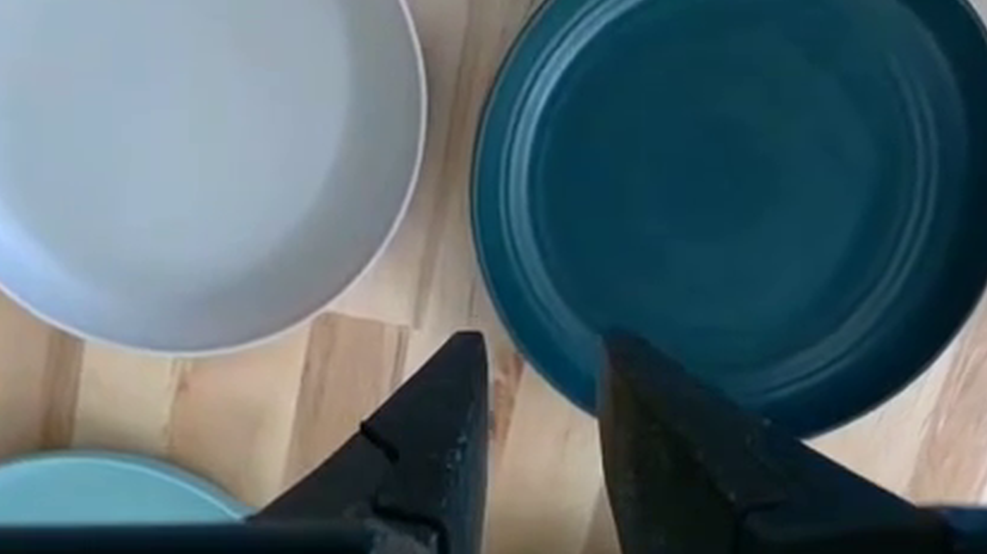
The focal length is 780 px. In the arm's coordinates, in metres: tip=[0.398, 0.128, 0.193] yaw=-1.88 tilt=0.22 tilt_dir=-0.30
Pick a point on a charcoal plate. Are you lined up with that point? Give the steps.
Charcoal plate: at (744, 158)
Spot straight below the gripper: (502, 212)
Gap right in the picture ≈ 0.094 m
Gap up in the picture ≈ 0.019 m
Picture right, in the arm's axes = (cos(yaw), sin(yaw)) = (cos(-1.88), sin(-1.88)) = (-0.304, -0.953)
Picture up, in the arm's axes = (-sin(yaw), cos(yaw)) = (0.953, -0.304)
Move = gap right × picture right + gap up × picture up = 0.094 × (-0.304, -0.953) + 0.019 × (0.953, -0.304) = (-0.010, -0.095) m
Goal = tip + move = (0.398, 0.128) + (-0.010, -0.095) = (0.388, 0.033) m
Length of the move = √((-0.010)² + (-0.095)²) = 0.096 m
Lined up (within 0.02 m)? 0.096 ≥ 0.02, so no
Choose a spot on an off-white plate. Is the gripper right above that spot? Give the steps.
Off-white plate: at (158, 87)
Spot straight below the gripper: (502, 212)
Gap right in the picture ≈ -0.130 m
Gap up in the picture ≈ 0.046 m
Picture right, in the arm's axes = (cos(yaw), sin(yaw)) = (cos(-1.88), sin(-1.88)) = (-0.304, -0.953)
Picture up, in the arm's axes = (-sin(yaw), cos(yaw)) = (0.953, -0.304)
Move = gap right × picture right + gap up × picture up = -0.130 × (-0.304, -0.953) + 0.046 × (0.953, -0.304) = (0.083, 0.110) m
Goal = tip + move = (0.398, 0.128) + (0.083, 0.110) = (0.481, 0.238) m
Length of the move = √(0.083² + 0.110²) = 0.138 m
Lined up (within 0.02 m)? 0.138 ≥ 0.02, so no
